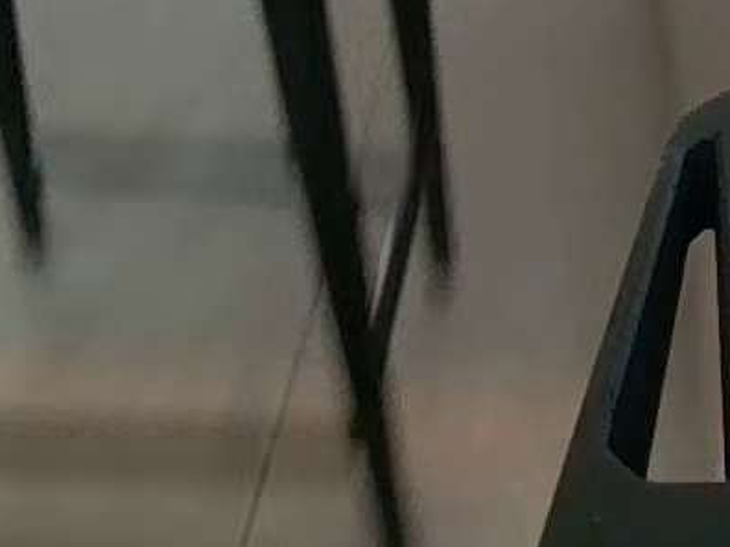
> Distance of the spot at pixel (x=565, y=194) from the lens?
The camera is 135.7 cm from the spot at pixel (x=565, y=194).
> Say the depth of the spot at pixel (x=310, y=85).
Maybe 73.1 cm.
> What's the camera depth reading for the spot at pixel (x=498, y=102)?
I'd say 150.8 cm.
